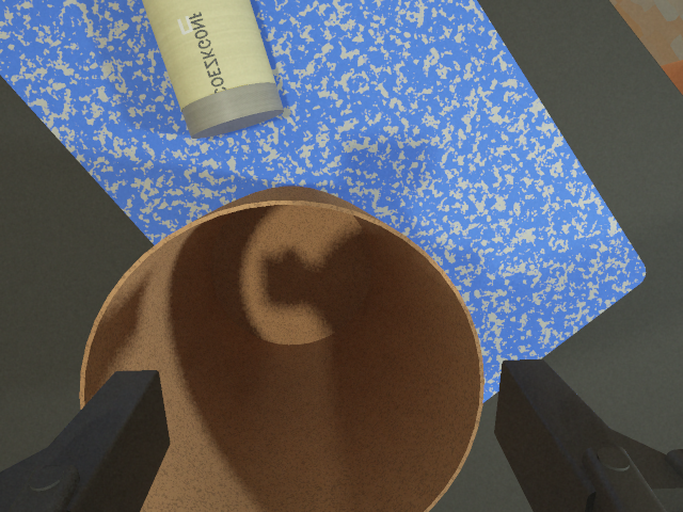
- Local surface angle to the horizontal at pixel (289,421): 89°
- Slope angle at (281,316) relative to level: 0°
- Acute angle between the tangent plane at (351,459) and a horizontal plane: 90°
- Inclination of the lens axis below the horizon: 78°
